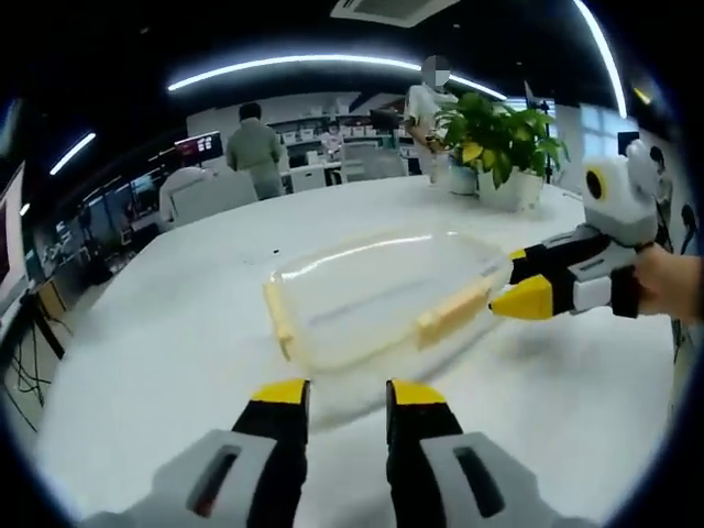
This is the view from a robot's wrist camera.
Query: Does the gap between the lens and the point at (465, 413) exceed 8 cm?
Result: yes
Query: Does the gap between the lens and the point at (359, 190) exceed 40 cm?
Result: yes
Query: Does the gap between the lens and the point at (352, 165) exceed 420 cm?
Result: no
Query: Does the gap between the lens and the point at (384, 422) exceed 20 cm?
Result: no
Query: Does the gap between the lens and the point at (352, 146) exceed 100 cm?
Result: yes
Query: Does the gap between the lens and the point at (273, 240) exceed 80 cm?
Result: no
